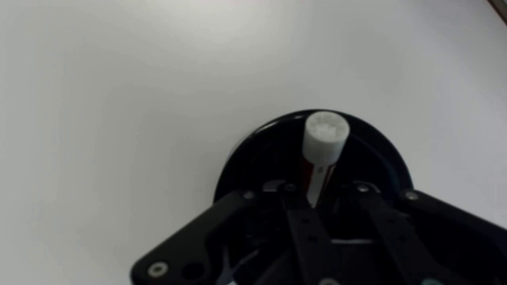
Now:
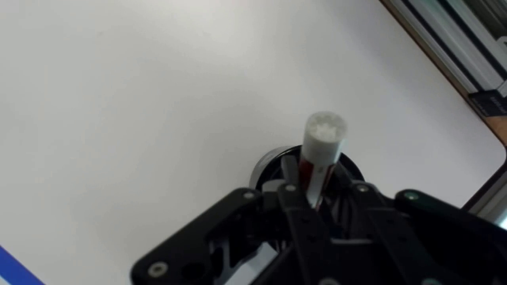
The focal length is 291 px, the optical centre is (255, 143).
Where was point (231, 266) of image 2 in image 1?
on the gripper
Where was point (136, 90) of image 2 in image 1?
[39, 32]
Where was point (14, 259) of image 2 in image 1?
out of view
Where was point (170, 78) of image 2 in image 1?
[94, 14]
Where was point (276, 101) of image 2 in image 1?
[260, 53]
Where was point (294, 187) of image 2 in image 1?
on the gripper
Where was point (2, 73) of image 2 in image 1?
out of view
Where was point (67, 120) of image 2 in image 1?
out of view
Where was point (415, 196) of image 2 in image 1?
on the gripper
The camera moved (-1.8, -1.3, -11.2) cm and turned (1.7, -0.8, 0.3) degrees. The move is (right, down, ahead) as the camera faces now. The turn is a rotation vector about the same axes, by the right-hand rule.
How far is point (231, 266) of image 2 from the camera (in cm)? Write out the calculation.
In image 1: it moves with the camera, so can't triangulate
Estimated depth ≈ 10.7 cm
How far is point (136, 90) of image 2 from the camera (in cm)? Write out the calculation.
In image 1: (39, 32)
Lens distortion: small
Without the rotation = (39, 32) rotated by (-1.7, 0.8, -0.3) degrees = (47, 44)
Shift in x = 47 − 136 = -89 px
Pixels from centre = 47 − 255 = -208 px
Depth = (focal length × move right − pixels from centre × move ahead) / shift = (291 × (-1.8) − (-208) × (-11.2)) / (-89) = (-523.8 − 2329.6) / (-89) = -2853.4 / (-89) = 32.1 cm
